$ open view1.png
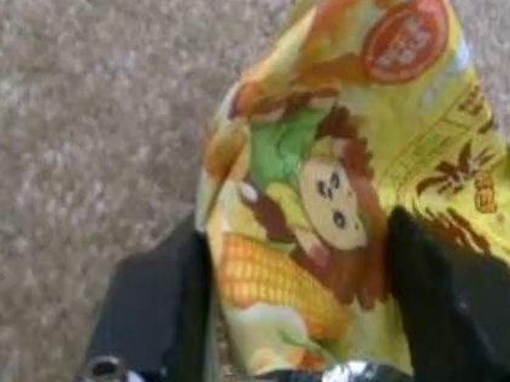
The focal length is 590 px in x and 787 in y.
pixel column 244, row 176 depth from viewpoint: 11.6 cm
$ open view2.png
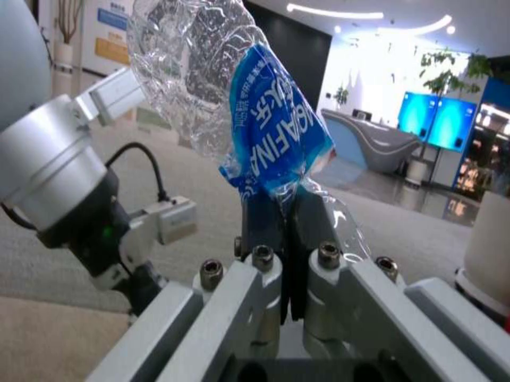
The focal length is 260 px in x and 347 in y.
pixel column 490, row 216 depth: 132.9 cm
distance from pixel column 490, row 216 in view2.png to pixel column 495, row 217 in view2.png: 2.6 cm
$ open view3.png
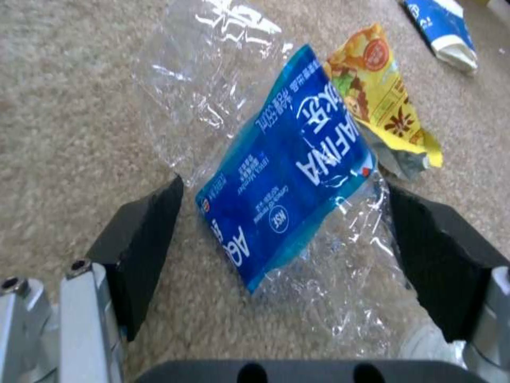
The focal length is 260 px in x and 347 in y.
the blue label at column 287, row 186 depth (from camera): 10.7 cm
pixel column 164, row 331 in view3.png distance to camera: 10.5 cm
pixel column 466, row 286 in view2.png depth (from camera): 142.2 cm
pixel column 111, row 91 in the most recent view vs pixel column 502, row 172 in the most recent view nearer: pixel column 111, row 91 in the most recent view
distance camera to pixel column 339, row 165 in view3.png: 10.0 cm
